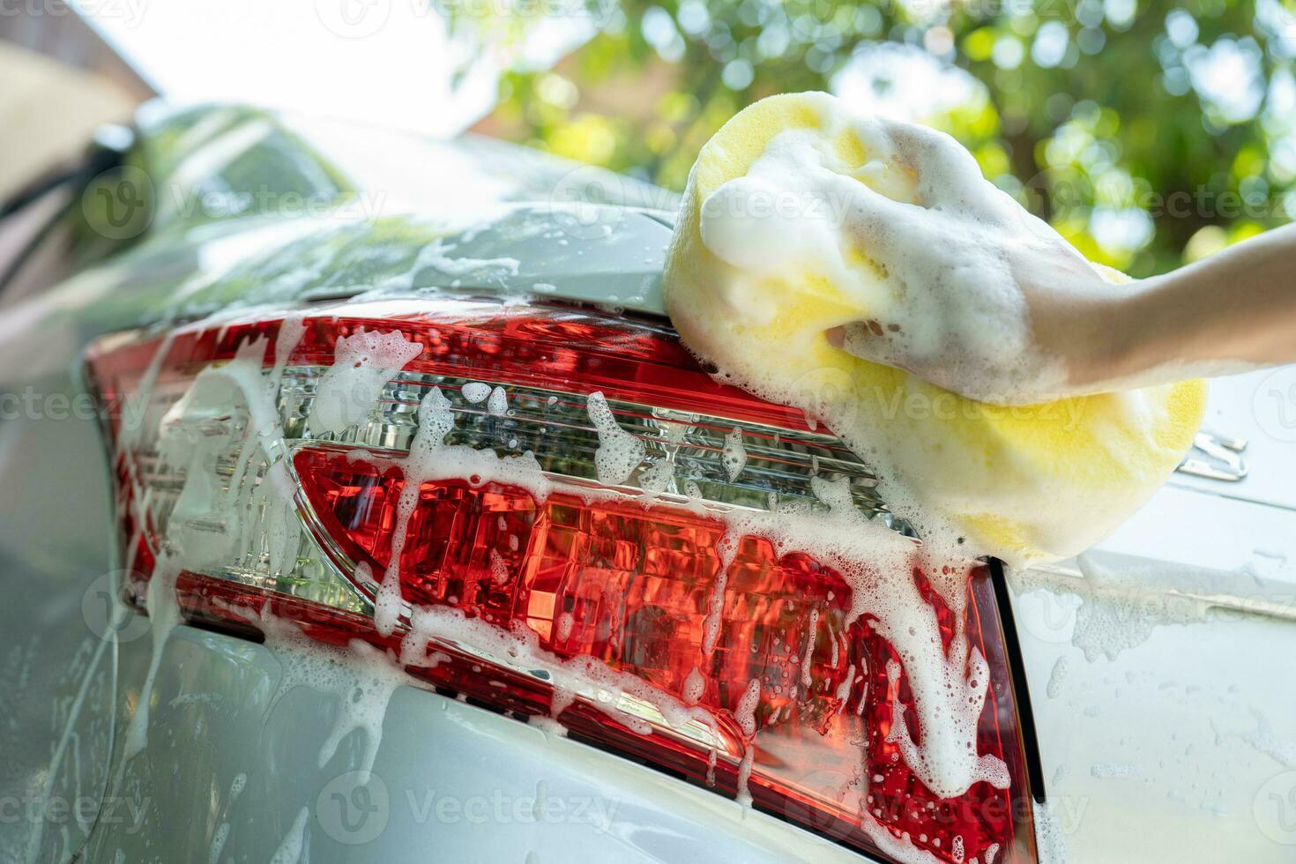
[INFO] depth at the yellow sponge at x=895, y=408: 0.530 m
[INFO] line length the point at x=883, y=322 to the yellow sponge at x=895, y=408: 0.033 m
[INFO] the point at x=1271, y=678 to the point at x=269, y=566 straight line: 0.395 m
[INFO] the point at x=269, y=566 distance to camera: 0.558 m
